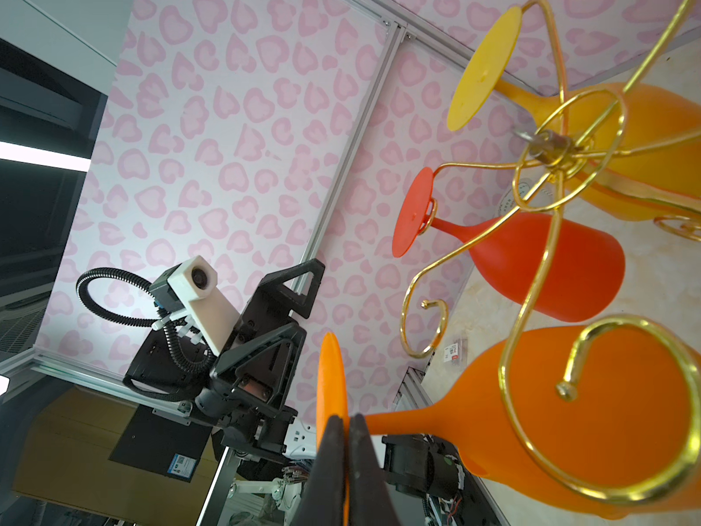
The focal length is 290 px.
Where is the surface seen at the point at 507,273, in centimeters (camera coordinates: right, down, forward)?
(13.1, 0.8, 25.0)

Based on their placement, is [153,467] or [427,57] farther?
[153,467]

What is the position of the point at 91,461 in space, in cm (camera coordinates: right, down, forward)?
(-230.3, 165.2, 253.9)

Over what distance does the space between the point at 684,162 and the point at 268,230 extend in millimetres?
698

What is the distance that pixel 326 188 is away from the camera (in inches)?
29.54

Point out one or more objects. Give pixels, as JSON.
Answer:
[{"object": "orange wine glass", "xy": [585, 423]}]

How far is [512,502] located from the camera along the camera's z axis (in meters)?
0.44

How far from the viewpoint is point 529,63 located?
670mm

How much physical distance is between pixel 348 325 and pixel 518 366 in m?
0.70

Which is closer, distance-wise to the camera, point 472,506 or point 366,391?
point 472,506

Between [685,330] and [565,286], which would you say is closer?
[565,286]

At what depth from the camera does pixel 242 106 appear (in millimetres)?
694

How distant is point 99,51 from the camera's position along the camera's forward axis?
1843 mm

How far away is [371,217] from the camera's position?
0.78 meters

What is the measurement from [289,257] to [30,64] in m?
2.67

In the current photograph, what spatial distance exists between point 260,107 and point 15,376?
0.79 m

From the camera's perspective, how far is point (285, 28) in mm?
677

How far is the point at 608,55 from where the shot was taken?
56.9 cm
